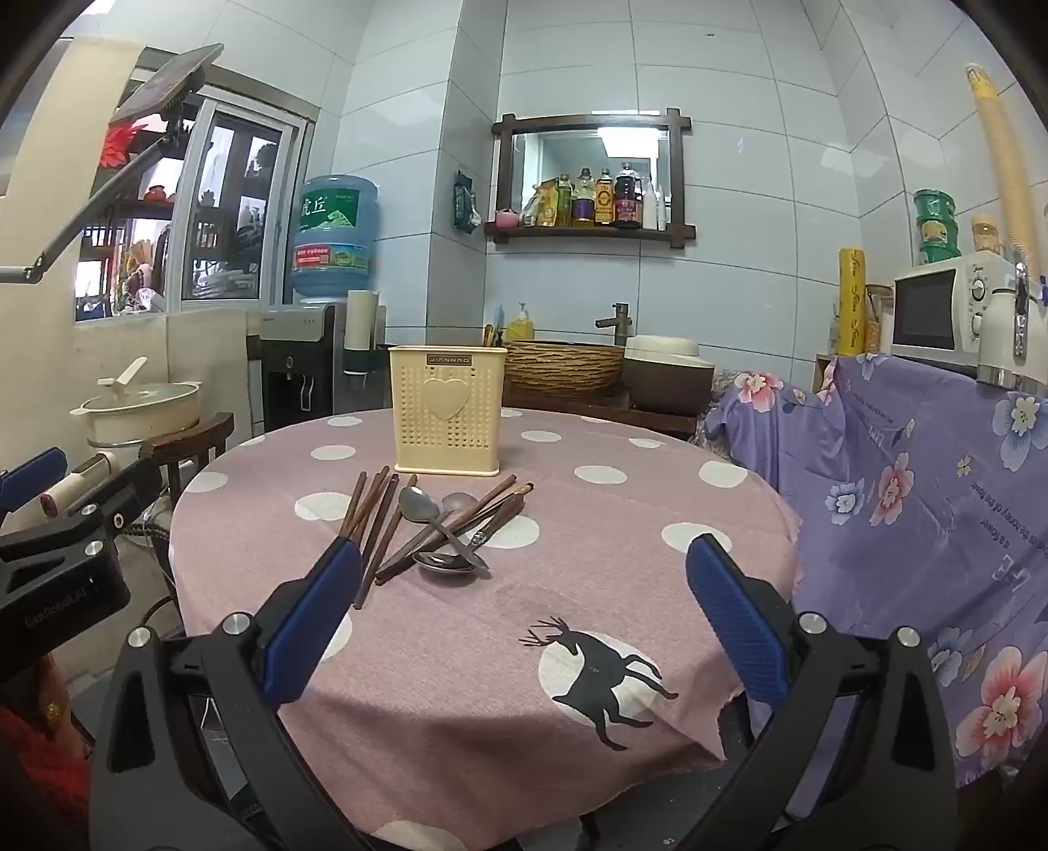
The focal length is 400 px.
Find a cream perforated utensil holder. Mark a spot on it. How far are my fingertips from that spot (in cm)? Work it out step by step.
Where the fingertips would meet: at (525, 535), depth ≈ 12.9 cm
Cream perforated utensil holder: at (445, 388), depth ≈ 47.3 cm
Forward = object depth − fingertip depth = 47.3 − 12.9 = 34.4 cm
Right of the fingertips ≈ -9.2 cm
Down from the fingertips ≈ -7.9 cm
Straight-line distance = √(forward² + right² + down²) = √(34.4² + (-9.2)² + (-7.9)²) = 36.5 cm
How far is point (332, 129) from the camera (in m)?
1.14
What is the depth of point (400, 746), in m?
0.15
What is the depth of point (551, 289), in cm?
145.0
